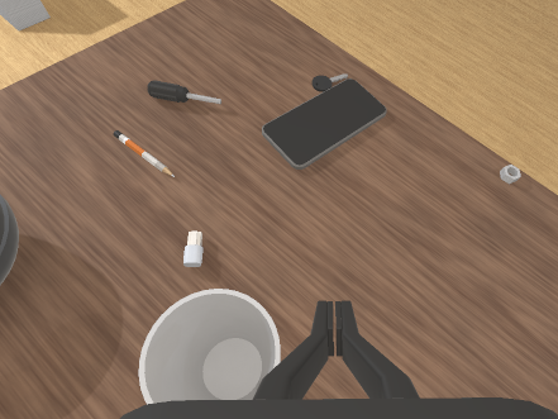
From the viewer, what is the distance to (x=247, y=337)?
29.9 cm

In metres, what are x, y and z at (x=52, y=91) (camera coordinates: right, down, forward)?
(-0.253, -0.133, 0.446)

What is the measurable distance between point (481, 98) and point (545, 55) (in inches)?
21.99

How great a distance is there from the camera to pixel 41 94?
0.44 meters

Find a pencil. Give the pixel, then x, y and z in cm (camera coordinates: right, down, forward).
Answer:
(142,152), at (-14.0, -5.9, 39.8)

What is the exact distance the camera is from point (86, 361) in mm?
309

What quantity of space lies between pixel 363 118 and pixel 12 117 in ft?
1.28

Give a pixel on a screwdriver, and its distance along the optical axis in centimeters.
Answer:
(175,93), 42.7 centimeters

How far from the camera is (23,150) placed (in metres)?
0.41

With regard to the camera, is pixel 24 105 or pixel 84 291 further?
pixel 24 105

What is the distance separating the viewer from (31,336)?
0.32 m

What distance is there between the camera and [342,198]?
0.38 m

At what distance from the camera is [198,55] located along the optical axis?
48.0 cm

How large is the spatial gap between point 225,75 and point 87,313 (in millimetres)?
309

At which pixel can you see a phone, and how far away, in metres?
(323, 123), 0.419 metres

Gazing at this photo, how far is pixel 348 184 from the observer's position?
38.9 cm

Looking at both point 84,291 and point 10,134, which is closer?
point 84,291

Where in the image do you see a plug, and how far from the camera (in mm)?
(194, 250), 339 mm

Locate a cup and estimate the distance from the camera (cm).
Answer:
(209,348), 30.2 cm

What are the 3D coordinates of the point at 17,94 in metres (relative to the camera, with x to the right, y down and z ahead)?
(-0.287, -0.128, 0.443)

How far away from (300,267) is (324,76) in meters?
0.26

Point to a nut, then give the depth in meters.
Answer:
[511,171], 0.394 meters
